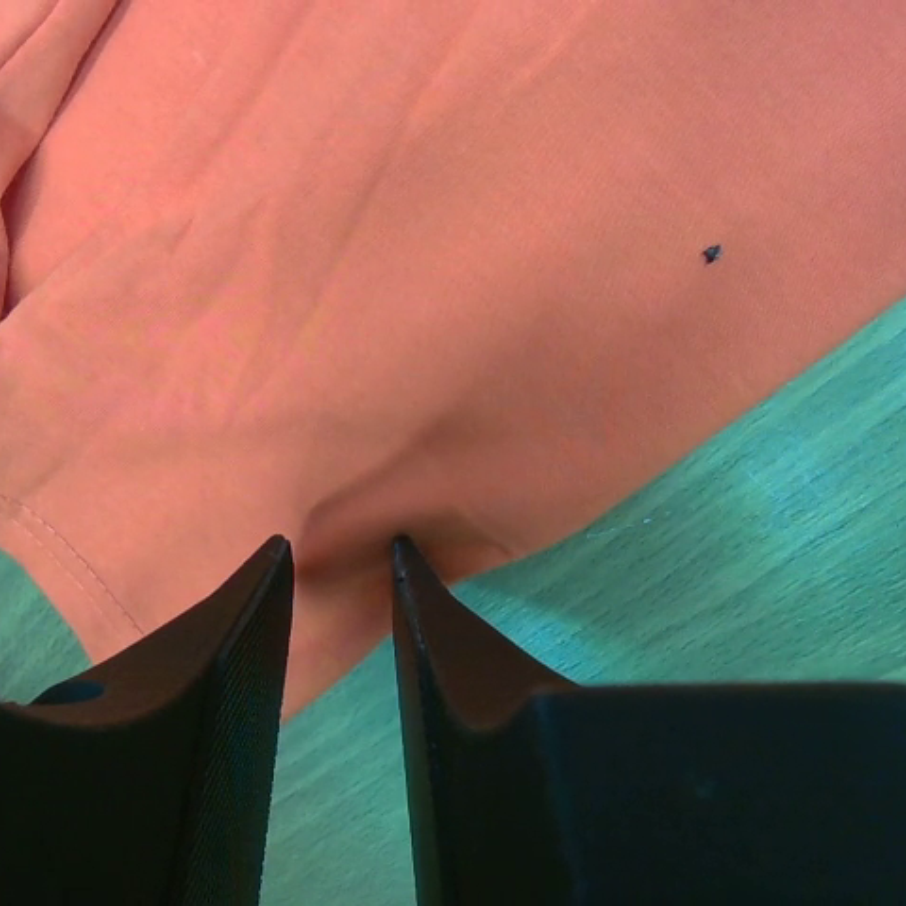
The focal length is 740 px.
| the orange cloth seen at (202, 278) distance from fingertips | 6 cm |
